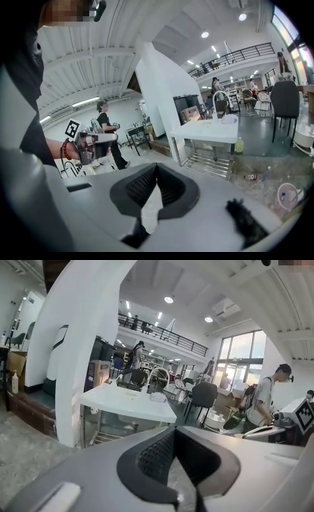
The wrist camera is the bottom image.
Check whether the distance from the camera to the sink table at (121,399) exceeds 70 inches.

No.

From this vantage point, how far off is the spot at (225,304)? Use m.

The z-distance from the camera to the spot at (225,304) is 3.400 metres.

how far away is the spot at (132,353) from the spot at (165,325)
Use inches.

In the real scene, the spot at (165,325) and the spot at (132,353) are separated by 181.4 inches, point to point.

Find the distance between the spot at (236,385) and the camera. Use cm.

The estimated depth of the spot at (236,385) from the camera is 428.0 centimetres.

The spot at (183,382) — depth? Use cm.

Seen from the camera, the spot at (183,382) lies at a depth of 306.7 centimetres.

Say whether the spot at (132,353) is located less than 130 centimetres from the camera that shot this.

No.

